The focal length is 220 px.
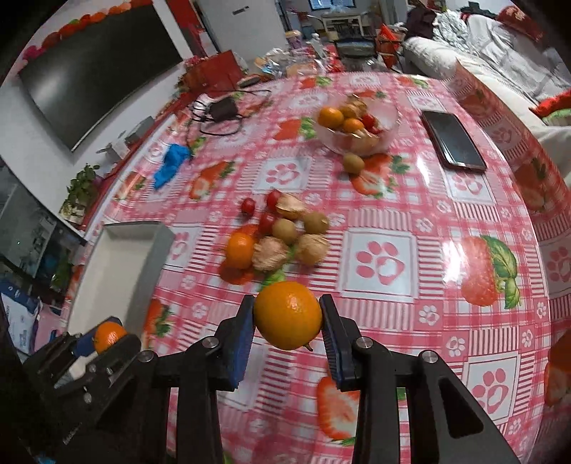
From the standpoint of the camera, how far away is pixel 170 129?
0.479 meters

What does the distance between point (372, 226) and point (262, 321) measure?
0.526 ft

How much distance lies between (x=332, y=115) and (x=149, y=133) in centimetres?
200.5

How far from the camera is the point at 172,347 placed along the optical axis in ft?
0.655

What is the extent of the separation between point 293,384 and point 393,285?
4.78 inches

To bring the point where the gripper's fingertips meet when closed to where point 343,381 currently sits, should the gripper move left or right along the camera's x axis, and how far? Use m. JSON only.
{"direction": "right", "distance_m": 0.017}

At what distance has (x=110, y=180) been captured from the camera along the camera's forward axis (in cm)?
125.5

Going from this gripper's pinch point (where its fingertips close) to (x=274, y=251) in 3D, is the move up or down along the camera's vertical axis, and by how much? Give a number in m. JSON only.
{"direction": "up", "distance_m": 0.030}

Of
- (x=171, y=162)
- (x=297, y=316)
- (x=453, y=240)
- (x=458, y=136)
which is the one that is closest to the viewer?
(x=297, y=316)

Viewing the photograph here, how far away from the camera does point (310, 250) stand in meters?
0.191

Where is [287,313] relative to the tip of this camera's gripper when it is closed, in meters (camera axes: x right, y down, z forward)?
(-0.001, -0.006, -0.036)

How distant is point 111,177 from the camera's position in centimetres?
128.6

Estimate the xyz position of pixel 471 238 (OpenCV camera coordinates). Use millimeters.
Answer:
(193, -6, 172)

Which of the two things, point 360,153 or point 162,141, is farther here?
point 162,141

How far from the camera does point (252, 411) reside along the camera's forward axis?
0.489ft

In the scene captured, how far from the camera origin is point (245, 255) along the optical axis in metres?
0.207

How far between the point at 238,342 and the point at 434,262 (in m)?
0.187

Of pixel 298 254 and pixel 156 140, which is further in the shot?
pixel 156 140

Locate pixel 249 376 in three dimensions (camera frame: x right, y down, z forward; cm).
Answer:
(-3.4, 11.8, 16.8)

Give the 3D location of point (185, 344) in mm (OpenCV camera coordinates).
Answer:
(-108, 107, 199)

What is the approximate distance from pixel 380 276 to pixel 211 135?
0.445 meters

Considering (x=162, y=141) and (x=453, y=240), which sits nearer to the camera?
(x=453, y=240)

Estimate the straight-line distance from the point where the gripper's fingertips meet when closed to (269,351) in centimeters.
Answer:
7.6

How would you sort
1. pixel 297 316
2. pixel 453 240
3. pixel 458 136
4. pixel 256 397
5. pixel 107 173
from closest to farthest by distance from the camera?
pixel 297 316
pixel 256 397
pixel 453 240
pixel 458 136
pixel 107 173

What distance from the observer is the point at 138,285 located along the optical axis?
0.217m

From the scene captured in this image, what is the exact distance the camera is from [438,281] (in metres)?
0.165

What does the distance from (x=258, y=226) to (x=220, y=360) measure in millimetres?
180
